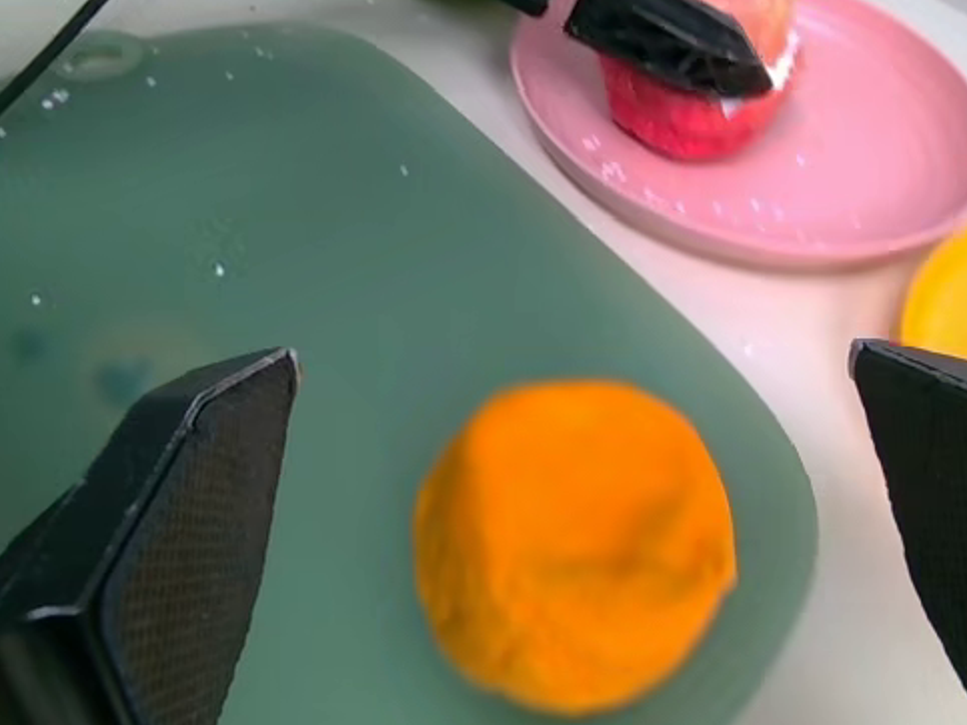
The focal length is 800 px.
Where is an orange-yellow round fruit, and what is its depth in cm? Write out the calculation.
Pixel: (577, 547)
Opposite edges: (564, 381), (585, 713)
Apparent span = √((585 − 564)² + (713 − 381)²) = 333 px
Physical span ≈ 6.5 cm
Distance from the camera = focal length × physical span / apparent span = 800 × 6.5 / 333 = 15.6 cm
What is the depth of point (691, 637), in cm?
15.6
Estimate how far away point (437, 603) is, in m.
0.162
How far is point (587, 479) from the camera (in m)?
0.156
